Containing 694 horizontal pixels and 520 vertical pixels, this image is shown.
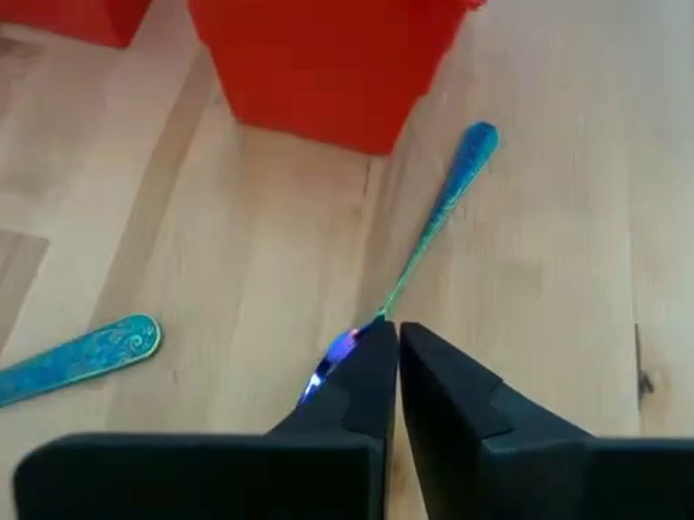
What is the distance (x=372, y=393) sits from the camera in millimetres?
70

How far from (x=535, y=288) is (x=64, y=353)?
0.665ft

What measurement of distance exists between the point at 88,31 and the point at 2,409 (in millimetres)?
182

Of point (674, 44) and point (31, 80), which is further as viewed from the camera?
point (674, 44)

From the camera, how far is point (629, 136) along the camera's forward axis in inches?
9.92

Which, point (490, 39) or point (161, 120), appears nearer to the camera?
point (161, 120)

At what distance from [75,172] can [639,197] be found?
0.28m

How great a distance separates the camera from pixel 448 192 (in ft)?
0.74

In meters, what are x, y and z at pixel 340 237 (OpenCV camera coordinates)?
(-0.003, -0.010, 0.215)

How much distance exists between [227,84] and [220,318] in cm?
10.3

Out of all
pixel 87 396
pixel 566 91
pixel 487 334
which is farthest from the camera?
pixel 566 91

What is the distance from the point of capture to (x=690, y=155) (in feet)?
0.82

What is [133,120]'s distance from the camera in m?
0.23

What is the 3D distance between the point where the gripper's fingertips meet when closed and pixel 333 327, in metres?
0.09

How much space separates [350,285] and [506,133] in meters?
0.12

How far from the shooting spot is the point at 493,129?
0.798 ft

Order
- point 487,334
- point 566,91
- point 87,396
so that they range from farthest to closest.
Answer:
point 566,91
point 487,334
point 87,396

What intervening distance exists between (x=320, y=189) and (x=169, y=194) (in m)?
0.07

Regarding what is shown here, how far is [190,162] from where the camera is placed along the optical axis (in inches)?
8.70

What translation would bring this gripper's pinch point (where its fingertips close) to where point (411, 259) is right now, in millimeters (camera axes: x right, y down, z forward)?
(20, -20, 104)

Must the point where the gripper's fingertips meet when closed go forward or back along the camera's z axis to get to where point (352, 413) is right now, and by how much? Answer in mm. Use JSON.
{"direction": "back", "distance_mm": 46}

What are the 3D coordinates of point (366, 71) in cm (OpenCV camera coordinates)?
(0.7, -7.2, 17.9)

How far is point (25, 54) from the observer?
233 millimetres

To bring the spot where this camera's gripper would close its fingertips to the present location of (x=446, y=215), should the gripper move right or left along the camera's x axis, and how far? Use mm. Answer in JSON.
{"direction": "right", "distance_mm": 38}

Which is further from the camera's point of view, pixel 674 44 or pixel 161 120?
pixel 674 44

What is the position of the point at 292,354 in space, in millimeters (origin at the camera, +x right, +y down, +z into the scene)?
(-23, 39, 194)

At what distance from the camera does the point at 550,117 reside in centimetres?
25.1
